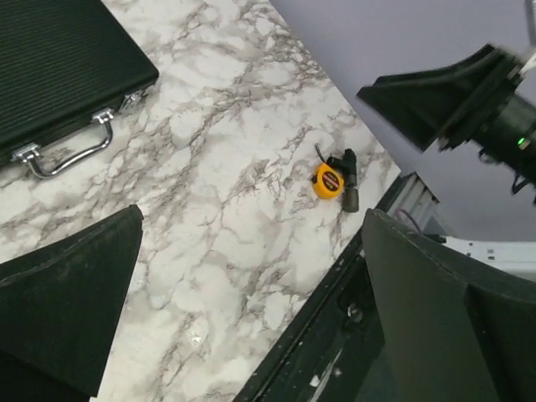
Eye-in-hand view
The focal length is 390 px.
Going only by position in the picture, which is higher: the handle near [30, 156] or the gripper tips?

In the picture, the handle near [30, 156] appears higher than the gripper tips.

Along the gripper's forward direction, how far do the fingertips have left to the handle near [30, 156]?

The handle near [30, 156] is 8.4 inches ahead.

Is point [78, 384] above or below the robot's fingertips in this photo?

Point [78, 384] appears below the robot's fingertips in the photo.

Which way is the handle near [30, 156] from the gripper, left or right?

Hmm, left.

